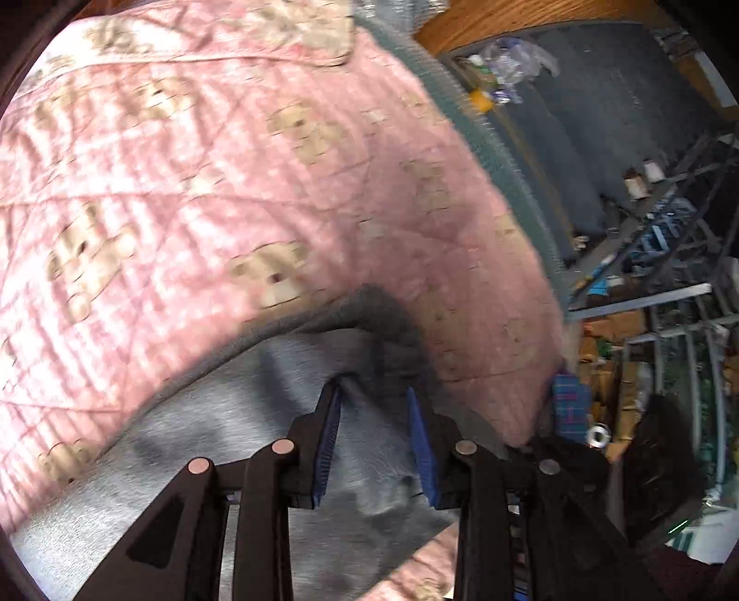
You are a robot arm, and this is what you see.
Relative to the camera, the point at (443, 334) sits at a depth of 225mm.
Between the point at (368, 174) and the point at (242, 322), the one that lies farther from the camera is the point at (368, 174).
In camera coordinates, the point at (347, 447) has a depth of 141mm.
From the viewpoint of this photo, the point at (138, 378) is 108mm away.
